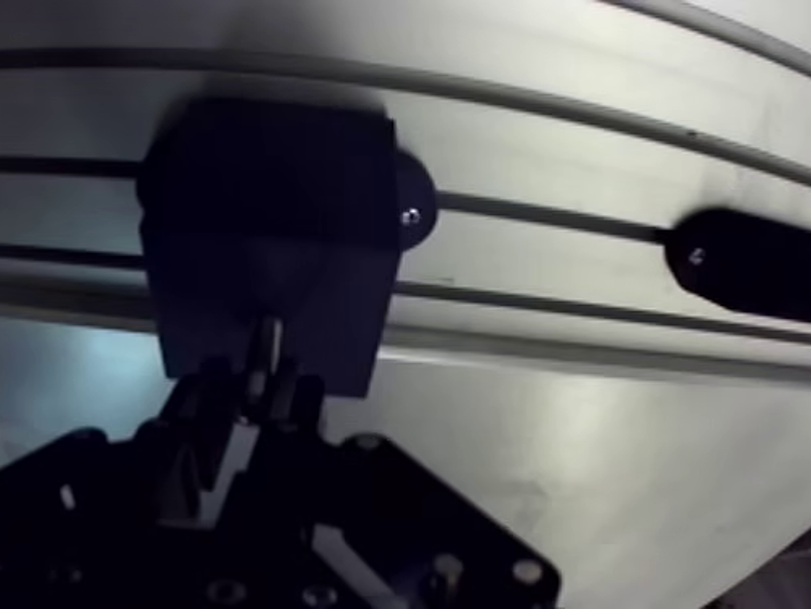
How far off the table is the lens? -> 8.4in.
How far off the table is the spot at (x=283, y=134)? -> 0.9in.
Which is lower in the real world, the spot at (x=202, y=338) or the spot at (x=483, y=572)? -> The spot at (x=202, y=338).
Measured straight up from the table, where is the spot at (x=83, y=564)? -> 7.0in.
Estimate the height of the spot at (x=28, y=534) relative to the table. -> 6.5in.
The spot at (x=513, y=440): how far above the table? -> 0.0in.
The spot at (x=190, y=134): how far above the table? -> 1.1in.
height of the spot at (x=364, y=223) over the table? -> 2.6in.
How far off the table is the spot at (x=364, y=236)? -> 2.7in.
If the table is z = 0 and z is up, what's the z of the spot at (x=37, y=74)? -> 0.0in.
